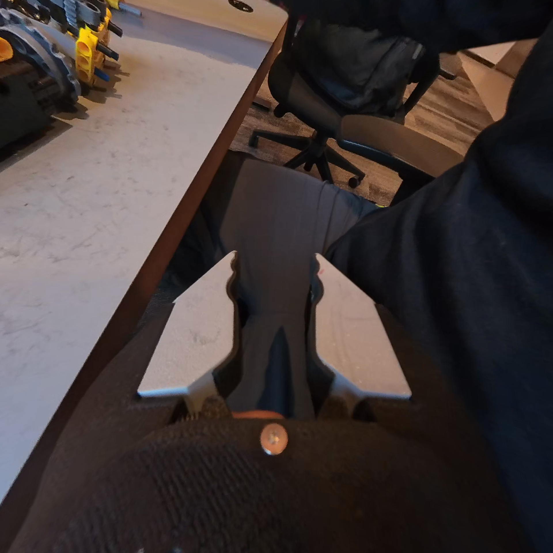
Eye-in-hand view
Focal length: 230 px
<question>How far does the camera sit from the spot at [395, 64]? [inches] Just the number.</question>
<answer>26.3</answer>
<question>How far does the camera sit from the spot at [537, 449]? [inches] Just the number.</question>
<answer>3.9</answer>
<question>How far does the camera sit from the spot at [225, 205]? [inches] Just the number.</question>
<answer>10.6</answer>
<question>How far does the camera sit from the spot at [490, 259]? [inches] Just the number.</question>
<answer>5.1</answer>
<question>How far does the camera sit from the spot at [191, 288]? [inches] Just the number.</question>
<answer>3.9</answer>
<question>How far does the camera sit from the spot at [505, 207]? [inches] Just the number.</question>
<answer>5.4</answer>
